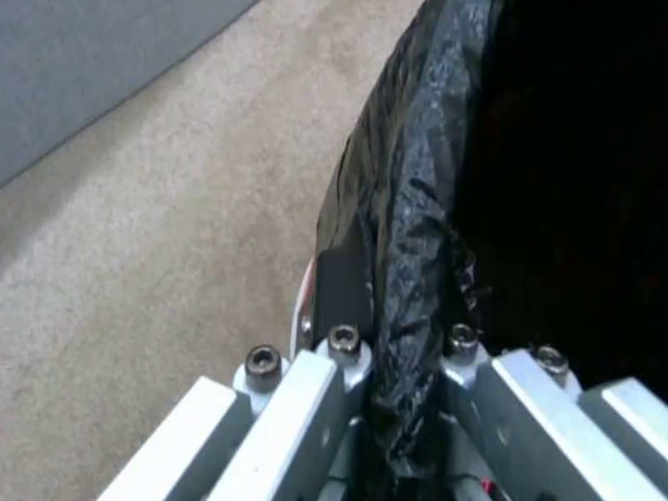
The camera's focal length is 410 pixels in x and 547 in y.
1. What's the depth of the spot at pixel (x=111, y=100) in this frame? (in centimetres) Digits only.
51.2
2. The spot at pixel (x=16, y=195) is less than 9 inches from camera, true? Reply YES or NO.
NO
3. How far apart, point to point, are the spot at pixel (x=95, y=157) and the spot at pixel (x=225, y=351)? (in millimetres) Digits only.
254
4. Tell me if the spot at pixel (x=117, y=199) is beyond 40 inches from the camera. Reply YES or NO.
NO
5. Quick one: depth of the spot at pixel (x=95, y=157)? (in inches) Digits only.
19.3
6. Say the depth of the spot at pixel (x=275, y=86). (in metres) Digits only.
0.565
